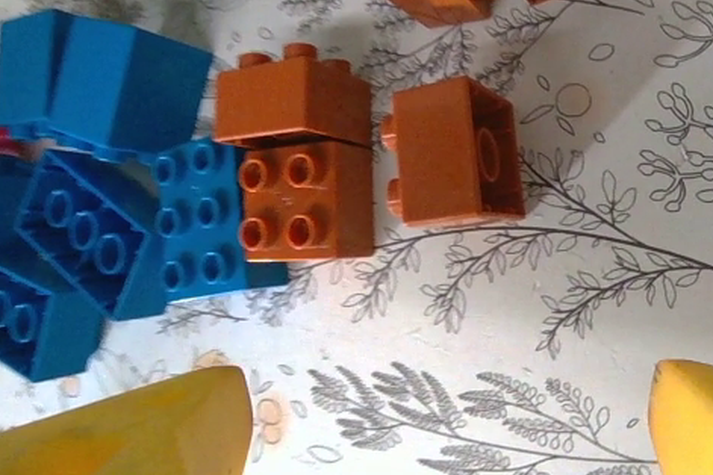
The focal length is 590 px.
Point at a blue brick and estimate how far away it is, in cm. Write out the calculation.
Pixel: (199, 218)
Edge pixels: (205, 140), (226, 291)
Apparent size = sqrt((226 - 205)^2 + (291 - 140)^2) = 152 px
Physical size ≈ 4.4 cm
Distance = focal length * physical size / apparent size = 590 * 4.4 / 152 = 17.1 cm
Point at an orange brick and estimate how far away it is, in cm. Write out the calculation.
Pixel: (292, 100)
Edge pixels: (217, 96), (370, 96)
Apparent size = 370 - 217 = 153 px
Physical size ≈ 4.2 cm
Distance = focal length * physical size / apparent size = 590 * 4.2 / 153 = 16.2 cm
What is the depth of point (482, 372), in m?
0.154
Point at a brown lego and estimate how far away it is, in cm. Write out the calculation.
Pixel: (450, 130)
Edge pixels: (444, 80), (458, 223)
Apparent size = sqrt((458 - 444)^2 + (223 - 80)^2) = 144 px
Physical size ≈ 3.2 cm
Distance = focal length * physical size / apparent size = 590 * 3.2 / 144 = 13.1 cm
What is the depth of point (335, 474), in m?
0.169
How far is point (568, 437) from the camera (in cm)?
14.3
